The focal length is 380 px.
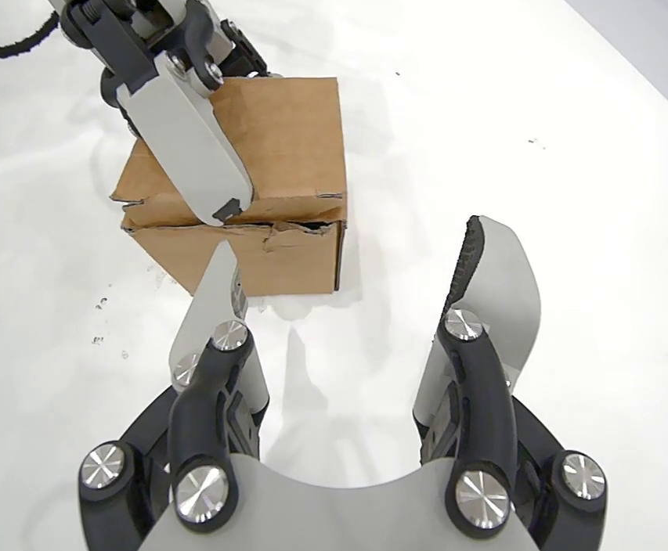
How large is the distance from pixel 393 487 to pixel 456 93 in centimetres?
28.4

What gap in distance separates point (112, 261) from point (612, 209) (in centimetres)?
32.4

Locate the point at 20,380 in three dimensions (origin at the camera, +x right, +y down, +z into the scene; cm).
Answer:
(-16.3, 5.5, 21.3)

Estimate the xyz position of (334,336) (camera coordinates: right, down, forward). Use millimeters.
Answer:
(-1, 36, 219)

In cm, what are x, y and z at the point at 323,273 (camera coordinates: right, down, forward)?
(-0.7, 0.1, 19.1)

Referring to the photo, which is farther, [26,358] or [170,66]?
[26,358]

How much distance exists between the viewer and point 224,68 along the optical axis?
191 mm

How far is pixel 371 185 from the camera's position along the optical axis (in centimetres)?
24.9

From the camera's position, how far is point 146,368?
215 millimetres

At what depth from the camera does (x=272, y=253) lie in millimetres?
171

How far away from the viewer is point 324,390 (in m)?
0.211

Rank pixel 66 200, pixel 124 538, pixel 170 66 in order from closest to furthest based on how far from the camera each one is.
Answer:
pixel 124 538 < pixel 170 66 < pixel 66 200

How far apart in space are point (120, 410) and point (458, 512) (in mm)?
199

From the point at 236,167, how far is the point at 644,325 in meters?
0.253

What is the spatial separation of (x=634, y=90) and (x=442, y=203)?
0.682 ft

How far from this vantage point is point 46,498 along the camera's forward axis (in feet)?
0.643

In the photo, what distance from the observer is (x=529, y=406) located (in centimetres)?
20.8

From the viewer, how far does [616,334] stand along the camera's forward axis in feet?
0.720

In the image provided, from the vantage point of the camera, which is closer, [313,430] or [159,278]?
[313,430]

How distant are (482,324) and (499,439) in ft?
0.086

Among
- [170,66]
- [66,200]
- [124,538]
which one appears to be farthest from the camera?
[66,200]

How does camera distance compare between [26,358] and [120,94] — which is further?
[26,358]

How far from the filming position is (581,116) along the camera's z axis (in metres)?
0.269
